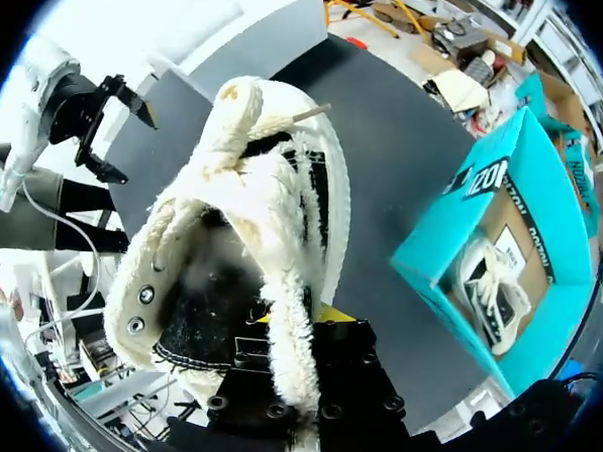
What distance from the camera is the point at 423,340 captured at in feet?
0.936

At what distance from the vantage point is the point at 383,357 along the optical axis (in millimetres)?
297

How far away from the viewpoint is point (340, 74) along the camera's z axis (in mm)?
329

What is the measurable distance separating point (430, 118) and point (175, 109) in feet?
1.820

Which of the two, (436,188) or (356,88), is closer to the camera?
(436,188)

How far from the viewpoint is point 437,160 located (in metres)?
0.294

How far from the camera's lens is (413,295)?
0.294 m

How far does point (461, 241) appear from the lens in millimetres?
147

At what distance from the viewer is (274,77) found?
352 millimetres

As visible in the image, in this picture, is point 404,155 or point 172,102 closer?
point 404,155

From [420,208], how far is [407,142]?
0.112 metres

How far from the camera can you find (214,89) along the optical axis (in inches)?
11.11

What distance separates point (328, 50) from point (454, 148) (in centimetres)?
31.9

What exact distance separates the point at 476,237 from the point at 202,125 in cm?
53.6

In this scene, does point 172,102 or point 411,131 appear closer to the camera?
point 411,131

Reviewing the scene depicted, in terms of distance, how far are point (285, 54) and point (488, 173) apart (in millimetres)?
396

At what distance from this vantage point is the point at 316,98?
1.098 ft

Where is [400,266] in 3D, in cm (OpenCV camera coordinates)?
(12.8, 5.3, 25.3)

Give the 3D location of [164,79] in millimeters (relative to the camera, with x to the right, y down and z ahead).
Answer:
(-410, -430, 418)

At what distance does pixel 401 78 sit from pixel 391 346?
1.622ft

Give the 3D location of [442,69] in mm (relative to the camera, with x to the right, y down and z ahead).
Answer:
(917, -1035, 877)
